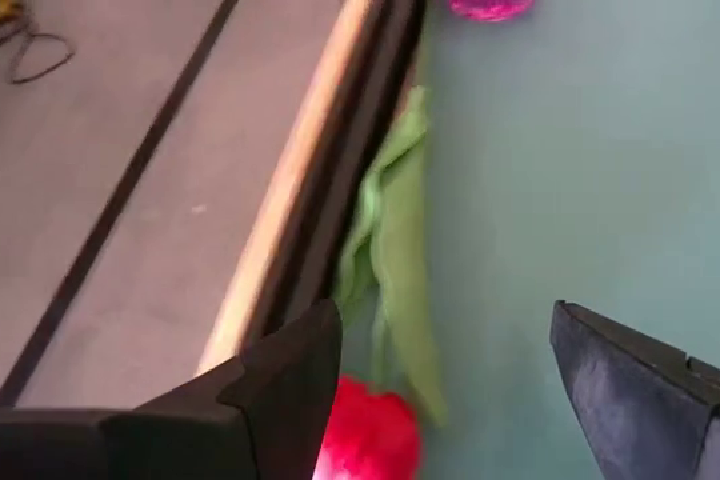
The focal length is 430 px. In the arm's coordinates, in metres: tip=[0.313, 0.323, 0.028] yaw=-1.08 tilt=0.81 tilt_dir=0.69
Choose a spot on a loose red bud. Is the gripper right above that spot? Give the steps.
Loose red bud: at (368, 436)
Going straight down, the gripper lands at: (462, 342)
Offset right in the picture ≈ -0.021 m
Offset up in the picture ≈ -0.026 m
Picture right, in the arm's axes = (cos(yaw), sin(yaw)) = (cos(-1.08), sin(-1.08)) = (0.471, -0.882)
Picture up, in the arm's axes = (-sin(yaw), cos(yaw)) = (0.882, 0.471)
Move = offset right × picture right + offset up × picture up = -0.021 × (0.471, -0.882) + (-0.026) × (0.882, 0.471) = (-0.033, 0.006) m
Target = tip + move = (0.313, 0.323) + (-0.033, 0.006) = (0.280, 0.329) m
Length of the move = √((-0.033)² + 0.006²) = 0.034 m
Lined up (within 0.02 m)? 0.034 ≥ 0.02, so no
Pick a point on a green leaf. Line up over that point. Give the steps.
Green leaf: at (396, 254)
Going straight down, the gripper lands at: (462, 342)
Offset right in the picture ≈ -0.016 m
Offset up in the picture ≈ 0.023 m
Picture right, in the arm's axes = (cos(yaw), sin(yaw)) = (cos(-1.08), sin(-1.08)) = (0.471, -0.882)
Picture up, in the arm's axes = (-sin(yaw), cos(yaw)) = (0.882, 0.471)
Move = offset right × picture right + offset up × picture up = -0.016 × (0.471, -0.882) + 0.023 × (0.882, 0.471) = (0.013, 0.025) m
Target = tip + move = (0.313, 0.323) + (0.013, 0.025) = (0.326, 0.348) m
Length of the move = √(0.013² + 0.025²) = 0.028 m
Lined up to begin with (within 0.02 m)? 0.028 ≥ 0.02, so no
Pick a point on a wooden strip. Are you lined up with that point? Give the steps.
Wooden strip: at (292, 163)
Going straight down, the gripper lands at: (462, 342)
Offset right in the picture ≈ -0.056 m
Offset up in the picture ≈ 0.064 m
Picture right, in the arm's axes = (cos(yaw), sin(yaw)) = (cos(-1.08), sin(-1.08)) = (0.471, -0.882)
Picture up, in the arm's axes = (-sin(yaw), cos(yaw)) = (0.882, 0.471)
Move = offset right × picture right + offset up × picture up = -0.056 × (0.471, -0.882) + 0.064 × (0.882, 0.471) = (0.030, 0.080) m
Target = tip + move = (0.313, 0.323) + (0.030, 0.080) = (0.343, 0.403) m
Length of the move = √(0.030² + 0.080²) = 0.085 m
Lined up (within 0.02 m)? 0.085 ≥ 0.02, so no
